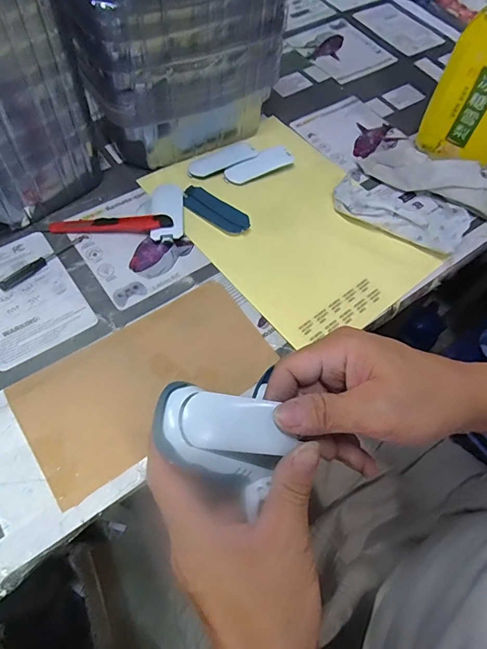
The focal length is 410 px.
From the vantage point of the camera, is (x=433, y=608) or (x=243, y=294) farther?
(x=243, y=294)

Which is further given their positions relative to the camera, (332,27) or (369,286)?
(332,27)

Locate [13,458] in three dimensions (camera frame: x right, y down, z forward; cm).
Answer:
(-17.5, 10.2, 31.5)

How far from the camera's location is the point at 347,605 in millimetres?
392

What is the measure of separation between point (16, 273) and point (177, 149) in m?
0.22

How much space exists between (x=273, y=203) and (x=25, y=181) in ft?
0.82

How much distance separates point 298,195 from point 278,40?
0.518 ft

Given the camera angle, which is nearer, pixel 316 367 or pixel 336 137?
pixel 316 367

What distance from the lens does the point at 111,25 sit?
1.108ft

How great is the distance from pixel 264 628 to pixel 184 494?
0.08 metres

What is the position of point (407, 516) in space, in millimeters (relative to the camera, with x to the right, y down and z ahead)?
(181, 211, 456)

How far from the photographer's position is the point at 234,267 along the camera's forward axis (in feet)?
1.37

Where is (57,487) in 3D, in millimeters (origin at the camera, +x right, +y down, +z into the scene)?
(-139, 122, 310)

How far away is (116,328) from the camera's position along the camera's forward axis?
377 mm

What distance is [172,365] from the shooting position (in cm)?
35.9

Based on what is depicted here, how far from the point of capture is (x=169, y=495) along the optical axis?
0.25 m

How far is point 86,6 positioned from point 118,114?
0.09 meters

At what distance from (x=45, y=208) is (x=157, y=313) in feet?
0.55

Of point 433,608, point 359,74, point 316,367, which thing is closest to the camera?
point 316,367

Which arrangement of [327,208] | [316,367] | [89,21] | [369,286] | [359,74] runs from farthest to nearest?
[359,74], [327,208], [369,286], [89,21], [316,367]

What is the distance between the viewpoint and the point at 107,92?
1.266 ft

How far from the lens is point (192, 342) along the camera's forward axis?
372 millimetres

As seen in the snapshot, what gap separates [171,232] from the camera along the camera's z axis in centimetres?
41.9
